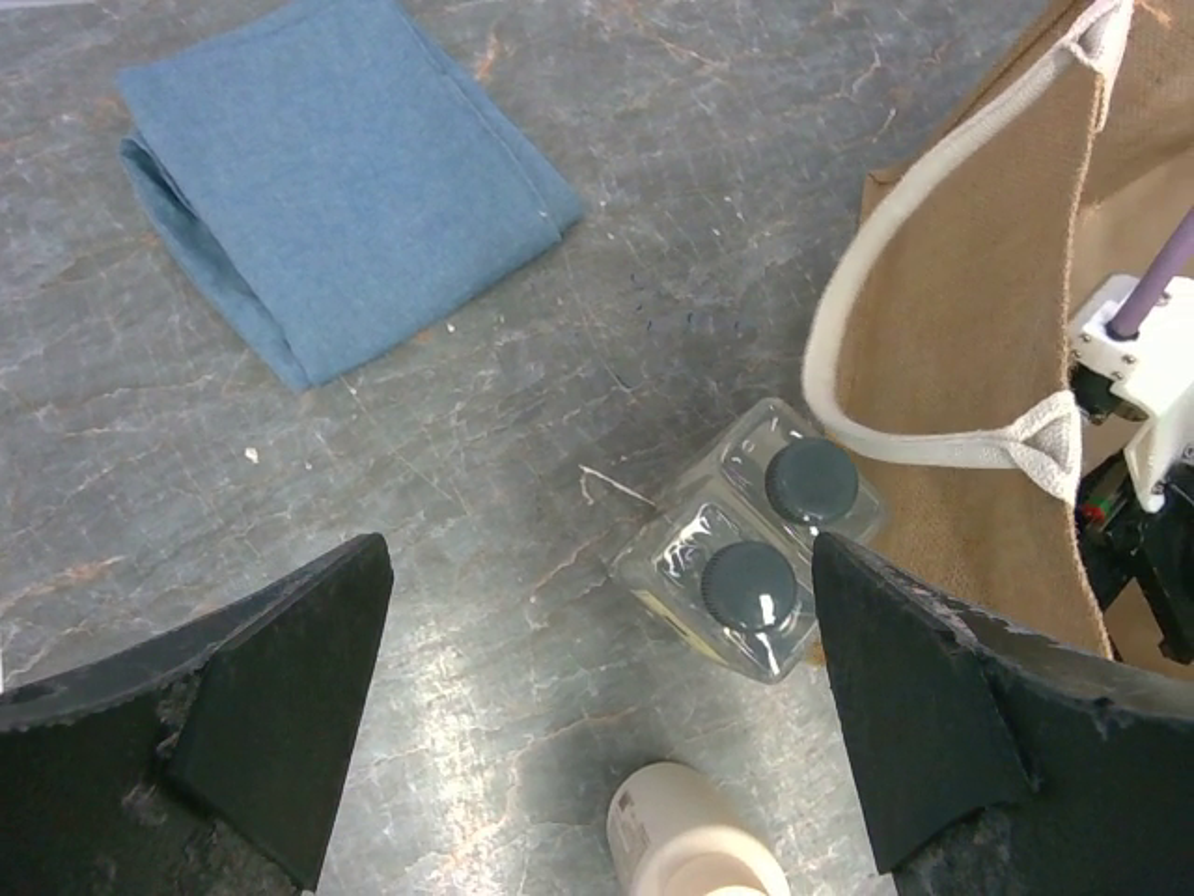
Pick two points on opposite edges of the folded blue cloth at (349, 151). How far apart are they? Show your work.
Real size ≈ 21.4 cm
Opposite edges: (179, 262), (467, 75)
Size in pixels = √((467 - 179)² + (262 - 75)²) = 343 px
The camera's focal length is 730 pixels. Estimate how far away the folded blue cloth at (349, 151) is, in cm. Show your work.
Distance from the camera = focal length × real size / size in pixels = 730 × 21.4 / 343 = 45.5 cm
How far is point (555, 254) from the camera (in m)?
0.484
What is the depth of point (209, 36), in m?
0.487
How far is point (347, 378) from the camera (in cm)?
45.7
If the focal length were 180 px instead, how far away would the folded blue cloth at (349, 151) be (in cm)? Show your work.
Distance from the camera = focal length × real size / size in pixels = 180 × 21.4 / 343 = 11.2 cm
